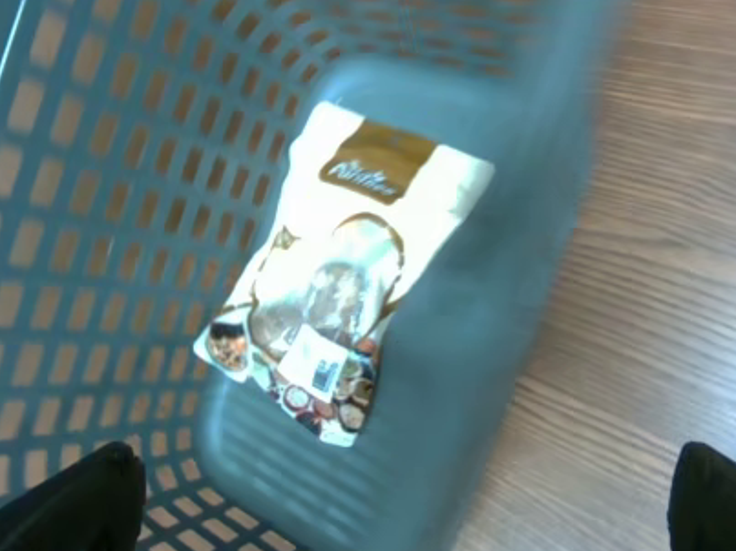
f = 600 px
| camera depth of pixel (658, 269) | 38 cm |
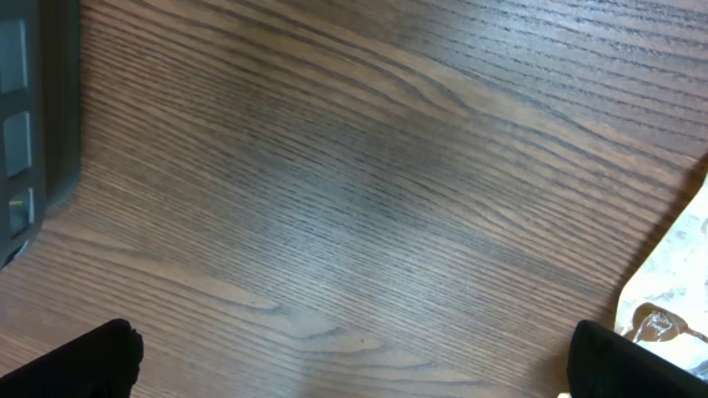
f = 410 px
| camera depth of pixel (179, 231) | 23 cm |
